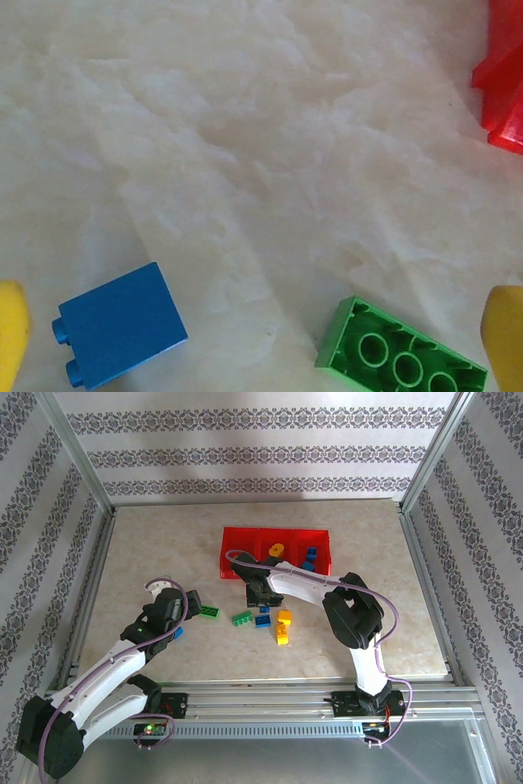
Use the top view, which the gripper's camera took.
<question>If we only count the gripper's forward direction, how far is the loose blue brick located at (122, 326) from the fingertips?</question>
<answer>about 5.0 centimetres</answer>
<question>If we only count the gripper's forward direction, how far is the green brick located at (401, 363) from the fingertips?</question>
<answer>about 6.2 centimetres</answer>
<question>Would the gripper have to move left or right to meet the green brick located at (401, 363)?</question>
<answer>right</answer>
